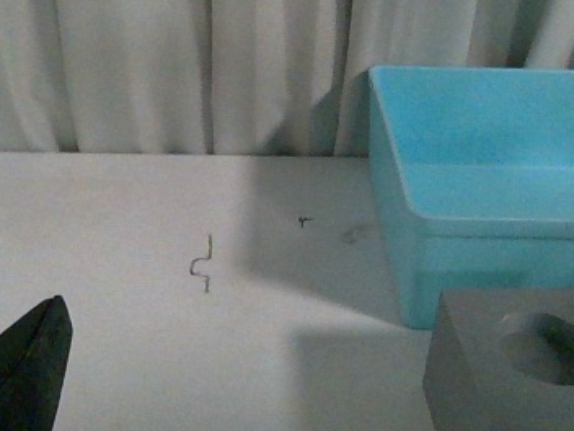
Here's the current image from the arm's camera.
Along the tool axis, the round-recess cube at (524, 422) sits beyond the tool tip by 120 millimeters.
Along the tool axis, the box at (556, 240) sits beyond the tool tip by 244 millimeters.
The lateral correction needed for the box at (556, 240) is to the right.
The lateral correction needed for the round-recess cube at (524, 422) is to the right.
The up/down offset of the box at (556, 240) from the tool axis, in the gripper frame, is 167 millimeters down.
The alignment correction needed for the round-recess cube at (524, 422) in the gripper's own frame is 111 millimeters right and 178 millimeters down.
